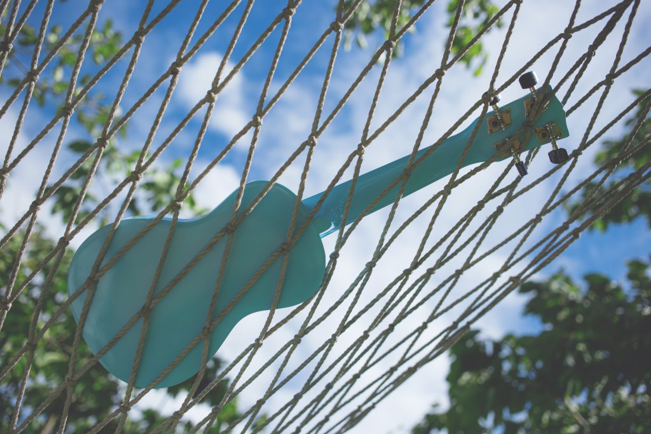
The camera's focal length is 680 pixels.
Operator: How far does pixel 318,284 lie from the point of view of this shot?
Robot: It's 27.0 inches away.
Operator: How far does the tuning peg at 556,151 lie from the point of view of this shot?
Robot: It's 25.5 inches away.
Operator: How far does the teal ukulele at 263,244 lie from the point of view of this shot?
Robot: It's 26.7 inches away.
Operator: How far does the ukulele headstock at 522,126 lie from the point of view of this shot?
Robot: It's 25.5 inches away.
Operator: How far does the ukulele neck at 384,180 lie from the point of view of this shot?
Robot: It's 27.1 inches away.
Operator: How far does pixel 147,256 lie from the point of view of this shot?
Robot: It's 26.9 inches away.
